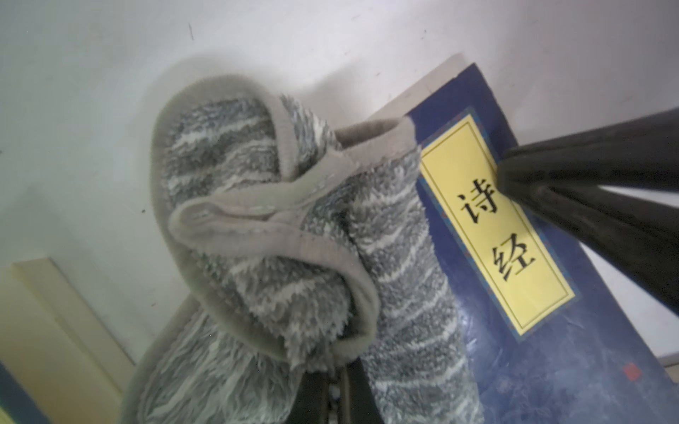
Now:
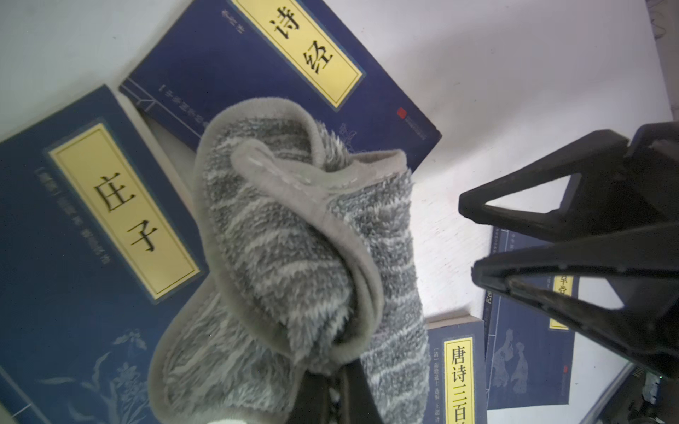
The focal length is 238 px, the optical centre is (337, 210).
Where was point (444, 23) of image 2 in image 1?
out of view
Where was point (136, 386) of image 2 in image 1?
out of view
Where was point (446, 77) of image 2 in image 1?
[610, 77]
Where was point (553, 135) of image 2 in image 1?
out of view
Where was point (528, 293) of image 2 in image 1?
moved
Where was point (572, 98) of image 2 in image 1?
out of view
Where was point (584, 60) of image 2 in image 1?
out of view
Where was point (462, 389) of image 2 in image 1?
out of view
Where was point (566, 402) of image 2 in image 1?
out of view
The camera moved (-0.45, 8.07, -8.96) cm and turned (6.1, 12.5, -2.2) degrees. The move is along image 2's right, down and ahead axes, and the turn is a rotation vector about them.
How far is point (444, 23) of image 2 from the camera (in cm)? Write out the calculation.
Same point in image 1: out of view, so can't triangulate
Estimated depth ≈ 22.9 cm
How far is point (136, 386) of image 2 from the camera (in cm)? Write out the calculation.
Same point in image 1: out of view, so can't triangulate
Estimated depth ≈ 13.5 cm
